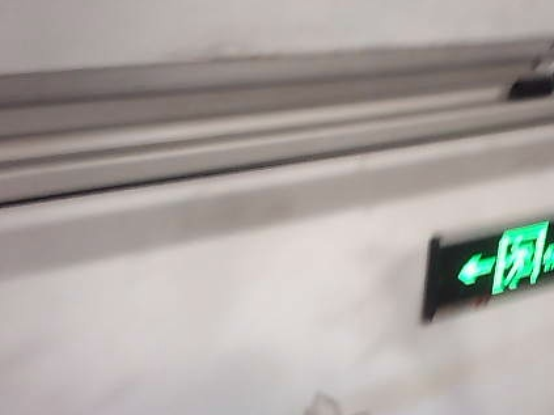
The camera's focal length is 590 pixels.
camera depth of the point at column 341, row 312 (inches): 38.0
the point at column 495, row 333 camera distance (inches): 44.4
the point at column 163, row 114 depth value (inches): 15.4
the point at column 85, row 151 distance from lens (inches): 13.8
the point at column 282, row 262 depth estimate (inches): 35.0
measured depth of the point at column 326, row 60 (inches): 16.9
